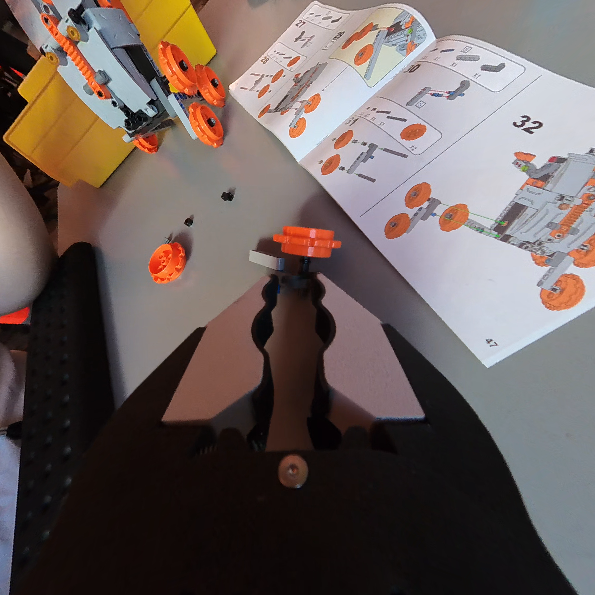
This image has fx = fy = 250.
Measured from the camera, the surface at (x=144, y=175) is 33 centimeters away.
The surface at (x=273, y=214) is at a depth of 20 centimeters.
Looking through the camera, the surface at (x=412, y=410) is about 7 centimeters away.
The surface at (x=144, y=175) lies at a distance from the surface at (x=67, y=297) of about 18 centimeters.
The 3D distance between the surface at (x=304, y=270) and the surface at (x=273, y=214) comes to 7 centimeters.
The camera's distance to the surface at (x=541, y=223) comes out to 11 centimeters.
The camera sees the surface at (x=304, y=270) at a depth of 15 centimeters.
